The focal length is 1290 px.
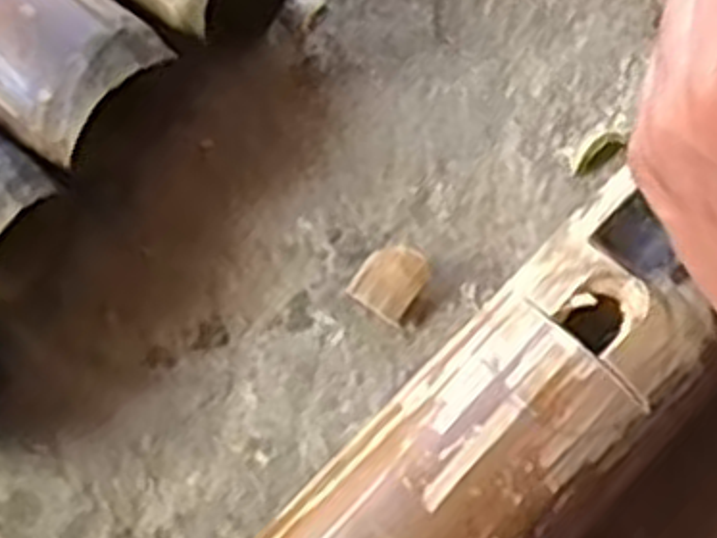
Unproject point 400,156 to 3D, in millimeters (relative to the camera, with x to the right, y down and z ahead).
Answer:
(17, -45, 511)

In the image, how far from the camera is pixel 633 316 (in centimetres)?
41.6

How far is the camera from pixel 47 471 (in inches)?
18.71

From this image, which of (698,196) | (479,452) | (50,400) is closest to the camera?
(698,196)

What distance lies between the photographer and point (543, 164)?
51.4cm

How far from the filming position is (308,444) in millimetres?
477

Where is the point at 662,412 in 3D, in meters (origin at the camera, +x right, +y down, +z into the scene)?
(0.099, 0.047, 0.415)

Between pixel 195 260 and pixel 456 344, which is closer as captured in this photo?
pixel 456 344

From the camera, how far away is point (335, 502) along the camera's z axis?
1.332 ft

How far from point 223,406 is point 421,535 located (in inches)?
4.61

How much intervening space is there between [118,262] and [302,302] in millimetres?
73

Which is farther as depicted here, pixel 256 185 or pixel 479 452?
pixel 256 185

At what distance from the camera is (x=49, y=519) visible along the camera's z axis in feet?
1.541

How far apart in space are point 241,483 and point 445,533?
10.5 cm

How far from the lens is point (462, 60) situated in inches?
20.76

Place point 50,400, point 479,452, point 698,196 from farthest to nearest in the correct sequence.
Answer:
1. point 50,400
2. point 479,452
3. point 698,196

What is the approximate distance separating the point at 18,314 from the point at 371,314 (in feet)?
0.434

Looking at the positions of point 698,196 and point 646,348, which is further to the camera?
point 646,348

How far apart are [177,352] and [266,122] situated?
98mm

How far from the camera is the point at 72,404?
0.483m

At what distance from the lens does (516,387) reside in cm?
40.9

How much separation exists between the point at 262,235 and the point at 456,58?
11.0 centimetres

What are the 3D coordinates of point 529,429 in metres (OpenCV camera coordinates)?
(0.054, 0.051, 0.404)
